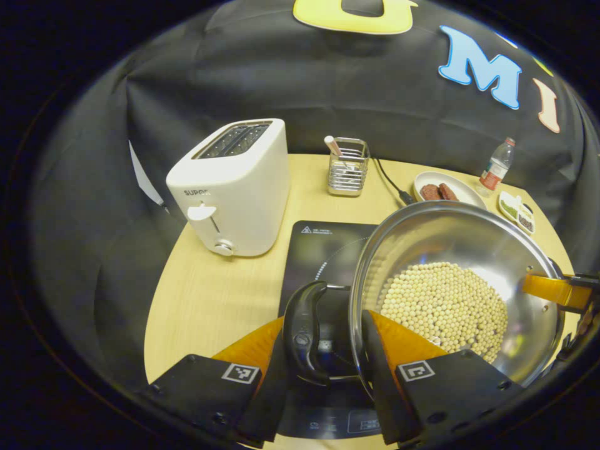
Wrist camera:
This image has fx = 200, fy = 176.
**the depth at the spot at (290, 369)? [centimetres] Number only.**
8.9

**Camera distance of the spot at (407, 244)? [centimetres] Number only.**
20.0

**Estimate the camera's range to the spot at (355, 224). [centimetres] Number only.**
29.7

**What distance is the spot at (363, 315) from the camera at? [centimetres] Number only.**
12.6

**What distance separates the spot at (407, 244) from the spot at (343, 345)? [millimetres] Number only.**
148

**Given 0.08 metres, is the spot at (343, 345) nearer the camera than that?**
no

